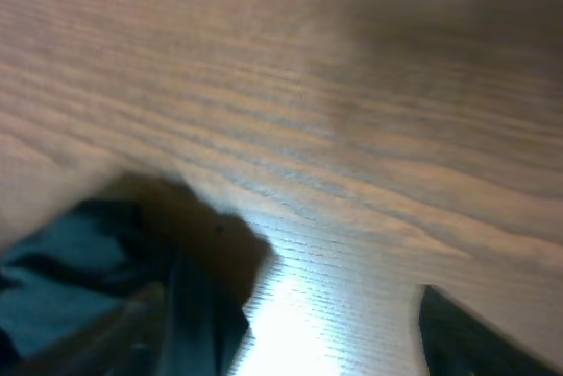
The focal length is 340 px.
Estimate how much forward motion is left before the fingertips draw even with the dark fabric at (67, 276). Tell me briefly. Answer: Something like 7.3 centimetres.
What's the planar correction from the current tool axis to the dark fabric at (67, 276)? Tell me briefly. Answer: Move 12.3 centimetres left and 4.9 centimetres down.
